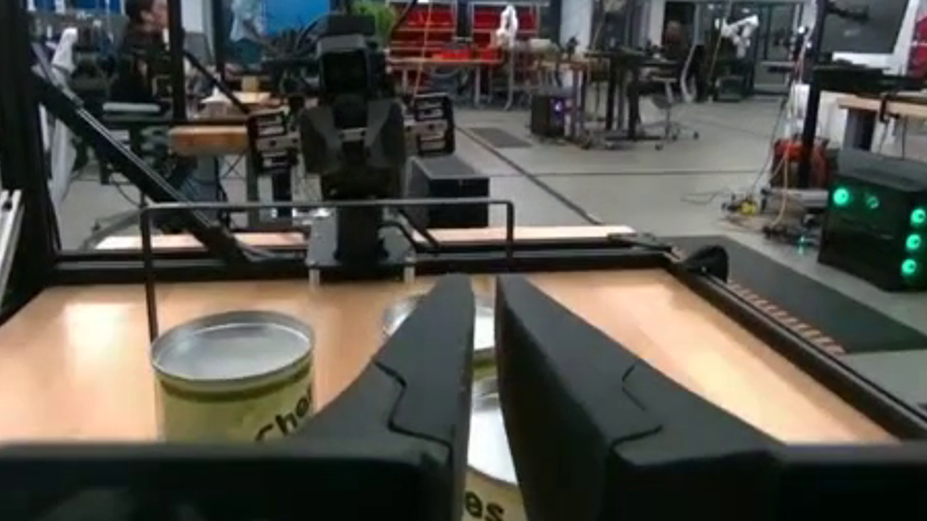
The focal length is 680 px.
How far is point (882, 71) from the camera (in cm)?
348.3
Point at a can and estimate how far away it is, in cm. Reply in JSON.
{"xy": [233, 357], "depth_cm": 29.0}
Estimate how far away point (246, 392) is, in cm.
28.1
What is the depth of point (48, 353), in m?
0.580
